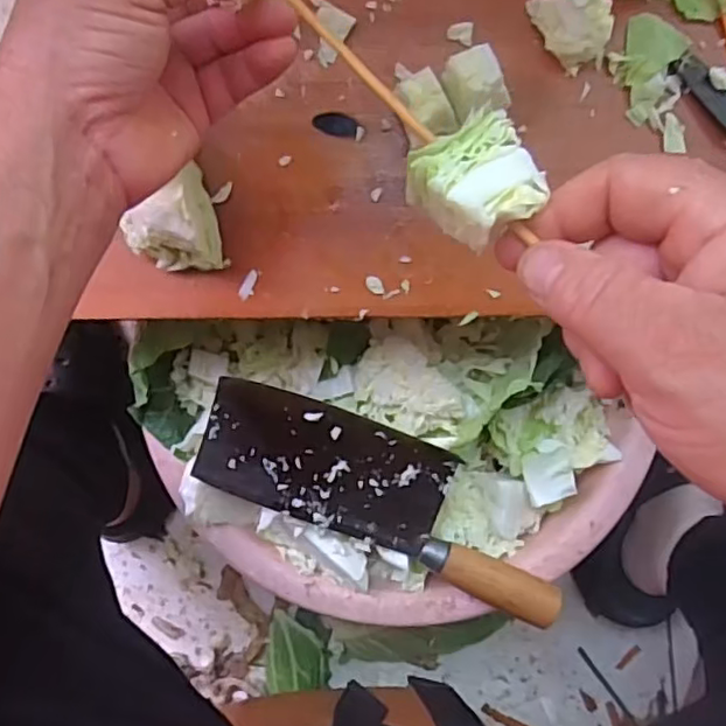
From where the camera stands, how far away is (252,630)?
67.2 cm

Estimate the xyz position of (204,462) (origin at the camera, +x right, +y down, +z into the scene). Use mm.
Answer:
(-109, 69, 478)

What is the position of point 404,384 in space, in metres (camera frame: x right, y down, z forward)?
(0.028, 0.015, 0.477)

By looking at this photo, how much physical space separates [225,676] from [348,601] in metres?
0.243

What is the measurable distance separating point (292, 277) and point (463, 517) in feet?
0.762

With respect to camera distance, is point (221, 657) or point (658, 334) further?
point (221, 657)

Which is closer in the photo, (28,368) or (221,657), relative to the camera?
(28,368)

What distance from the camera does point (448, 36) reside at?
1.310 ft

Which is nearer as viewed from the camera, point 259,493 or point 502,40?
point 502,40

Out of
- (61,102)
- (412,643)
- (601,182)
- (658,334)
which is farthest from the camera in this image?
(412,643)

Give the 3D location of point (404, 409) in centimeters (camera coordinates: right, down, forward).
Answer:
(2.9, 3.2, 48.1)

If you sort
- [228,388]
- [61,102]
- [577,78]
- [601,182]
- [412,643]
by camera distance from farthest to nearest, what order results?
[412,643], [228,388], [577,78], [61,102], [601,182]

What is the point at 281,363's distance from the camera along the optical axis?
0.508m

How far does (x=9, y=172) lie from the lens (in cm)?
22.3

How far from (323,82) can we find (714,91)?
0.726 ft

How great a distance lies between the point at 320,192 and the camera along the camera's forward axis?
0.411 m

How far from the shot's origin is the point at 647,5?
39.6 centimetres

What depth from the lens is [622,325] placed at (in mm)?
177

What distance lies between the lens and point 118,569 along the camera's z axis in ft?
2.235

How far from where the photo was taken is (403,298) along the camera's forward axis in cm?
40.6

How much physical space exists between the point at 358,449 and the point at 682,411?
0.322 meters

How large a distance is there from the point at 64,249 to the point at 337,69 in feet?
0.761

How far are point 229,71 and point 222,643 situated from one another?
55.7 cm
